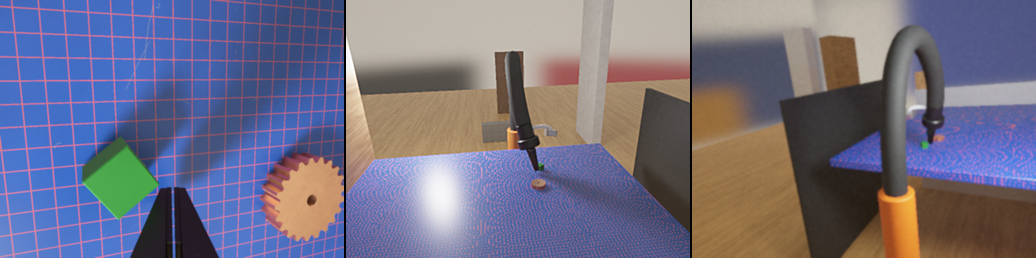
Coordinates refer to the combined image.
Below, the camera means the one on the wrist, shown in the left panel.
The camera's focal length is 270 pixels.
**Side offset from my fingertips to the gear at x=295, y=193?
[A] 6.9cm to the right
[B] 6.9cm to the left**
A

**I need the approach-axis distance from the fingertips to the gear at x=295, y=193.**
1.7cm.

